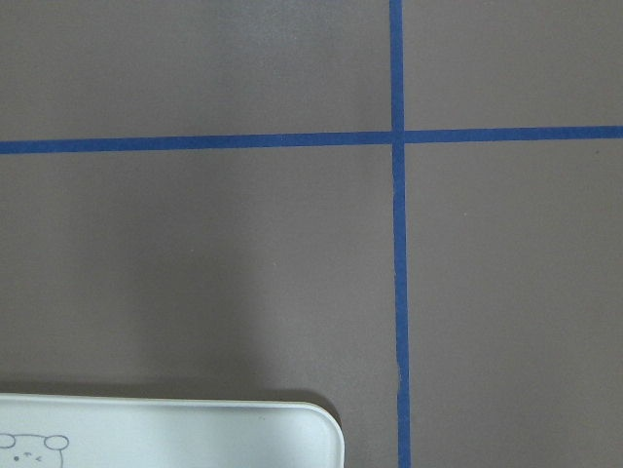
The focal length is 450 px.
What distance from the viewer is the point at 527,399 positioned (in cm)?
37.1

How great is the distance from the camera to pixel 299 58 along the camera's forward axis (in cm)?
35.3

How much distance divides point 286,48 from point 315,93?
0.136 feet

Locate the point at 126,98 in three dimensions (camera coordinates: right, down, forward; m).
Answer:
(-0.145, -0.104, 0.350)

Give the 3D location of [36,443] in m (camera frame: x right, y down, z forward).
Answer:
(-0.219, 0.167, 0.355)

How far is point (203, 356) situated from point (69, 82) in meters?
0.24

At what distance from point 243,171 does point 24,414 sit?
0.850 feet

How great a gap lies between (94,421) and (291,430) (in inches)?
6.14

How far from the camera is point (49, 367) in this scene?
0.36 m

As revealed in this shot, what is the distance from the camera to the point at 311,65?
353 mm

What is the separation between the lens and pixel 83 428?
1.166 ft

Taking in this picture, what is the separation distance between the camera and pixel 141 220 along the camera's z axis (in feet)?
1.16

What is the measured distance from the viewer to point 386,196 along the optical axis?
0.36 metres

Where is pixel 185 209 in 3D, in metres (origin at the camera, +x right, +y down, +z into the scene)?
(-0.100, -0.018, 0.355)

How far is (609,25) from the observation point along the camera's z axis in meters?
0.36

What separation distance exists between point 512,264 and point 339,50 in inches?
8.71

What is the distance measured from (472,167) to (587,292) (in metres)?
0.14

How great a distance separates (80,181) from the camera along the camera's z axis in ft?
1.15
